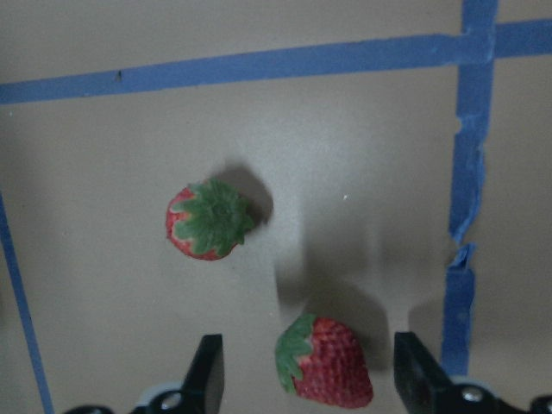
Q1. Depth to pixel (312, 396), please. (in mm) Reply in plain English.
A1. In camera coordinates, pixel (312, 396) has a depth of 150 mm.

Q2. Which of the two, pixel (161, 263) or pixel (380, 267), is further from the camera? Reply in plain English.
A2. Seen from the camera, of pixel (161, 263) and pixel (380, 267) the further one is pixel (161, 263).

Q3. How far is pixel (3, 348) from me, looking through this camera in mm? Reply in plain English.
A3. The depth of pixel (3, 348) is 260 mm.

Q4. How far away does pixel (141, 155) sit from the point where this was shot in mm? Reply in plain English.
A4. The camera sees pixel (141, 155) at a depth of 178 mm.

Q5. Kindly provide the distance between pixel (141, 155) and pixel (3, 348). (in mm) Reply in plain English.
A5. A string stretched from pixel (141, 155) to pixel (3, 348) would measure 184 mm.

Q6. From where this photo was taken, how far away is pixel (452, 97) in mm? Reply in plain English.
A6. Pixel (452, 97) lies at roughly 127 mm from the camera.

